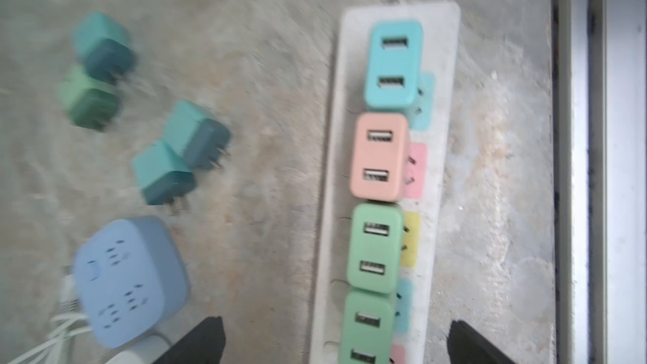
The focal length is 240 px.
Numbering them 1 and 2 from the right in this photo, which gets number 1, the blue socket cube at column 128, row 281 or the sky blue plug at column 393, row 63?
the sky blue plug
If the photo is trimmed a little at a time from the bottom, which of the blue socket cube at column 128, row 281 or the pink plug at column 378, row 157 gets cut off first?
the blue socket cube
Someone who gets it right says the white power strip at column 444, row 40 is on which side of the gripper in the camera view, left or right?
right
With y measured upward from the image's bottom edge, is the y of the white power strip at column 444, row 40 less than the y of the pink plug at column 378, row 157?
no
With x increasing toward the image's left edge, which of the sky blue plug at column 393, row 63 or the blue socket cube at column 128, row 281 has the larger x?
the blue socket cube
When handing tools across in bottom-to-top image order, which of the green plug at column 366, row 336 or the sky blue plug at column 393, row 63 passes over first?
the green plug
